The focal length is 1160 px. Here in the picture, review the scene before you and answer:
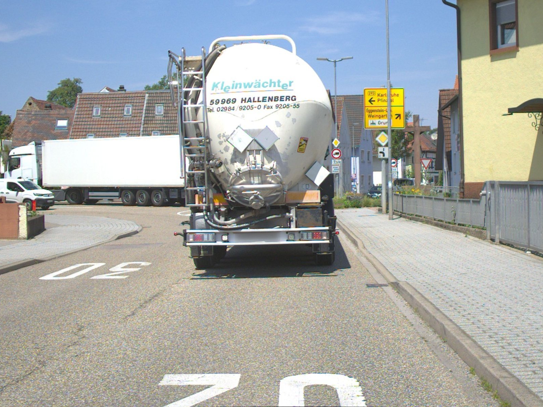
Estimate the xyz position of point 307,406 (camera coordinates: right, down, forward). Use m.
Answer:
(0.25, 1.38, 7.97)

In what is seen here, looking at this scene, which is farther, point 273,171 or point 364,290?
point 273,171

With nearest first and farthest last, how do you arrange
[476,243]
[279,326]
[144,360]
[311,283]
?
[144,360] → [279,326] → [311,283] → [476,243]

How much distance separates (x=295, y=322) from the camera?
1267 cm

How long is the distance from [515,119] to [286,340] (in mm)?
22289

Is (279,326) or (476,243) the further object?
(476,243)

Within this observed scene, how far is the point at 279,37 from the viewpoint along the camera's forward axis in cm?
1852

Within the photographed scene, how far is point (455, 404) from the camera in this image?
7.91 m

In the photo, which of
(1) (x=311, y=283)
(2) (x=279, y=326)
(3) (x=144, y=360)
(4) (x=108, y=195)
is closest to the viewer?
(3) (x=144, y=360)

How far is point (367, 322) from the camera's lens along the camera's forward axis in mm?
12597

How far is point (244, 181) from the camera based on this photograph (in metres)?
17.9

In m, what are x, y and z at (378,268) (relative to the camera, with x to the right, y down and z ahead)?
(1.84, 1.10, 19.92)

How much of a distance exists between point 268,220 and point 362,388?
9.56m

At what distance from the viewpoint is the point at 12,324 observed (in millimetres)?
12885

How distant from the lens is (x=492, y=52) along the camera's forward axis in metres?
33.2

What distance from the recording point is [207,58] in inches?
723

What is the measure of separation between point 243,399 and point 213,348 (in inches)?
106

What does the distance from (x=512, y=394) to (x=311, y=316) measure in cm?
554

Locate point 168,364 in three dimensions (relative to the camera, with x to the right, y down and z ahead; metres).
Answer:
(-0.87, 1.35, 9.87)

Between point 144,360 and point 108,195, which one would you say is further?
point 108,195

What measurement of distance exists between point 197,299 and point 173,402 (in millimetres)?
7360

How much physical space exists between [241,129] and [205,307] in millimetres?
4180

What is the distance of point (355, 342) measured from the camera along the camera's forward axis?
11017 mm
